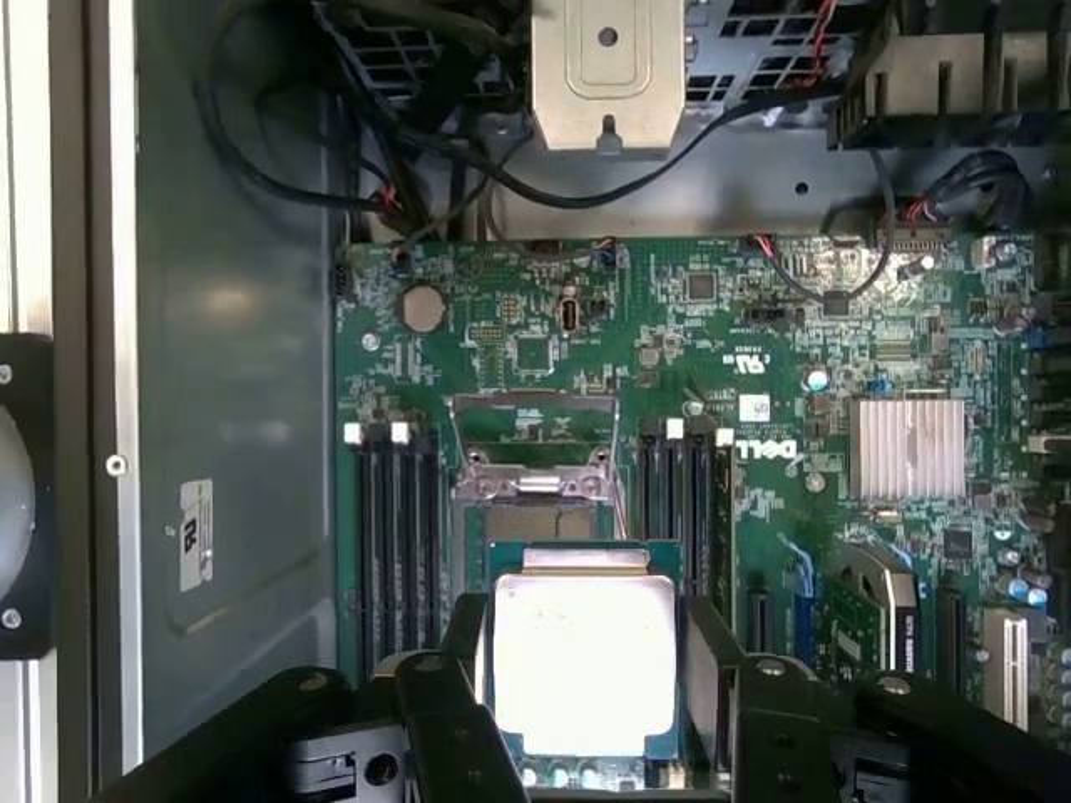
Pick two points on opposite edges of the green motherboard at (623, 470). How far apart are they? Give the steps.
Physical span ≈ 30.2 cm
Edge pixels: (337, 470), (1026, 470)
Span in pixels = 1026 − 337 = 689 px
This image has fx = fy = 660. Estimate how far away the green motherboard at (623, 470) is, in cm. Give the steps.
Depth = focal length × physical span / span in pixels = 660 × 30.2 / 689 = 28.9 cm
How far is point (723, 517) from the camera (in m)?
0.271
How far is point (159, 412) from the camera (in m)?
0.166
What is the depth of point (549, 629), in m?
0.135
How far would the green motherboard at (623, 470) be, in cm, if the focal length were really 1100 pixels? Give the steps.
Depth = focal length × physical span / span in pixels = 1100 × 30.2 / 689 = 48.2 cm
